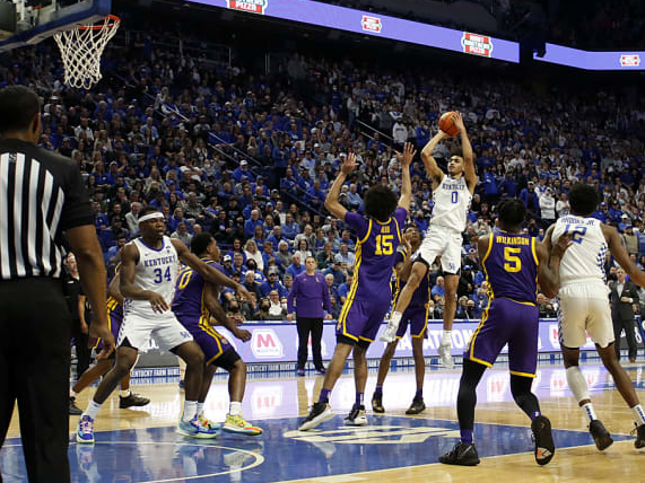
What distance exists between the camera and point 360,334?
813 centimetres

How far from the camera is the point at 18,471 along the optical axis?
19.3ft

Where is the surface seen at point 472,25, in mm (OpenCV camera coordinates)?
(5408, -7788, 30887)

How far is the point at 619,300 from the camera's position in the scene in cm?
1866

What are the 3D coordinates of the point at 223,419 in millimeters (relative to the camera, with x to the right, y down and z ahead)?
(-1049, 1877, 9031)

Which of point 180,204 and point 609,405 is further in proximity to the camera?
point 180,204

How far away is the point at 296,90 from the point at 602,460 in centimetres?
2182

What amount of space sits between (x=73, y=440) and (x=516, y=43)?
87.6 feet

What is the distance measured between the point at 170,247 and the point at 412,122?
20.8 meters

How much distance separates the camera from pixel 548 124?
32.3 metres

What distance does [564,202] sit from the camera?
2590 centimetres

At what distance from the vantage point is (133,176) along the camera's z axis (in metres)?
18.0

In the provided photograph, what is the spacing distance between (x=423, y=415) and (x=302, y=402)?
1.94 m

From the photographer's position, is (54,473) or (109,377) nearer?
(54,473)

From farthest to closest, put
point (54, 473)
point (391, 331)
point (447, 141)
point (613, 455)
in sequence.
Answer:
point (447, 141)
point (391, 331)
point (613, 455)
point (54, 473)

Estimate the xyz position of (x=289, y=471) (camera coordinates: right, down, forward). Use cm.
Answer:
(-22, 158, 588)

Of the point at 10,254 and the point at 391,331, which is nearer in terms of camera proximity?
the point at 10,254

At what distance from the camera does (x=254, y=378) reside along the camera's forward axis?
48.2ft

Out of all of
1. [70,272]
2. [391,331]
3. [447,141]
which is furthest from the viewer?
[447,141]

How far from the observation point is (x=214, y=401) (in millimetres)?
10817

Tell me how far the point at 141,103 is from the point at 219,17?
4368 mm

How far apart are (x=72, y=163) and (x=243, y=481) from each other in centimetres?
277

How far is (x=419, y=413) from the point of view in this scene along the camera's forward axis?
9.42 meters
